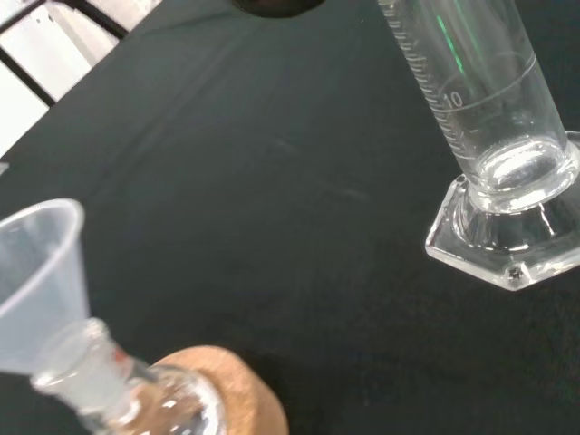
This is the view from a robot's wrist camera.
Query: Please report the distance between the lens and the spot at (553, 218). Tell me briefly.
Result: About 22.9 cm.
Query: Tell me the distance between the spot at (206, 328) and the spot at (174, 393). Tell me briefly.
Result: Somewhere around 8.1 cm.
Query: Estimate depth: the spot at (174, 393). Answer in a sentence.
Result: I'd say 21.5 cm.
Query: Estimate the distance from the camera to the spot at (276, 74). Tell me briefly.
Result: Looks like 46.5 cm.
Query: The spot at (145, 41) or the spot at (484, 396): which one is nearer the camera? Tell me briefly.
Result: The spot at (484, 396).
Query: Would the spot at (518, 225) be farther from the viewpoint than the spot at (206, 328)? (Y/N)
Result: N.
